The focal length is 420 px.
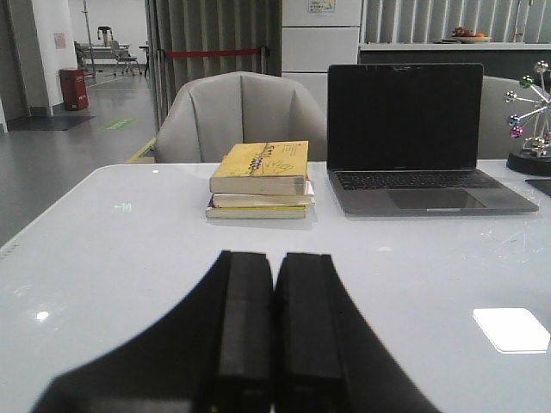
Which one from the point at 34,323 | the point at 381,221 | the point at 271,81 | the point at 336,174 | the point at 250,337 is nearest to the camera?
the point at 250,337

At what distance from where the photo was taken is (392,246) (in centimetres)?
56.2

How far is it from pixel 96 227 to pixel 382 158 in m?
0.54

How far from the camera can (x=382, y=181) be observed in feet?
2.55

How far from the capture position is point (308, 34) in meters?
3.13

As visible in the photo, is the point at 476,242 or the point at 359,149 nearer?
the point at 476,242

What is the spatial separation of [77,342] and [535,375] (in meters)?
0.40

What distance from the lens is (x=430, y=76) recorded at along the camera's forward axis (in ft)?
2.67

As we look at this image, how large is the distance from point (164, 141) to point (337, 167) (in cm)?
46.8

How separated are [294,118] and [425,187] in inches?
20.18

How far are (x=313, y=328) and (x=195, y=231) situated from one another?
0.55m

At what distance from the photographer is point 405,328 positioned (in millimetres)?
407

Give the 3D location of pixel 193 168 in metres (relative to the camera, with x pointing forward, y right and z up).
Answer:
(0.897, -0.176, 0.041)

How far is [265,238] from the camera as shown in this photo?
1.924 ft

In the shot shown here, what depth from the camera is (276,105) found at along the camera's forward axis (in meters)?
1.19

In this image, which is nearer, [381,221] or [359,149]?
[381,221]

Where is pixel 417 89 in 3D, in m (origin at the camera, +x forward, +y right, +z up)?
(0.819, 0.273, 0.188)

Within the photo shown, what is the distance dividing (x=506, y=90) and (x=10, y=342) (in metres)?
1.15

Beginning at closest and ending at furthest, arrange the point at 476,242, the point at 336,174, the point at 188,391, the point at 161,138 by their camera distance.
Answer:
the point at 188,391 → the point at 476,242 → the point at 336,174 → the point at 161,138

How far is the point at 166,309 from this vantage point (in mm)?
435

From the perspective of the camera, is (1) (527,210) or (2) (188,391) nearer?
(2) (188,391)

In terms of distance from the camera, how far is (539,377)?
34.8cm

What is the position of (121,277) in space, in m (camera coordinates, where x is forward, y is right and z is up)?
(0.496, -0.180, -0.105)
